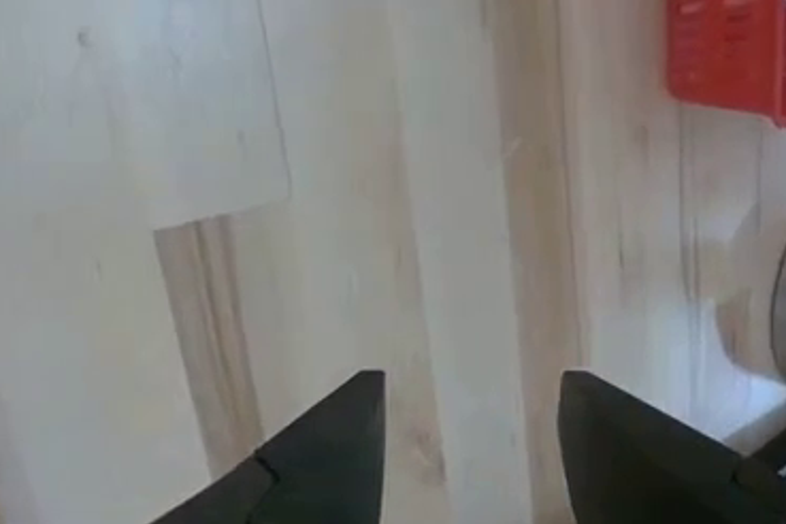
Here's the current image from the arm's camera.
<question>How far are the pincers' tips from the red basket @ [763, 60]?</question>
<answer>Roughly 22.0 cm.</answer>
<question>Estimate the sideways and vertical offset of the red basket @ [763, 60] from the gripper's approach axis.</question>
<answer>Right by 12.4 cm, up by 4.1 cm.</answer>
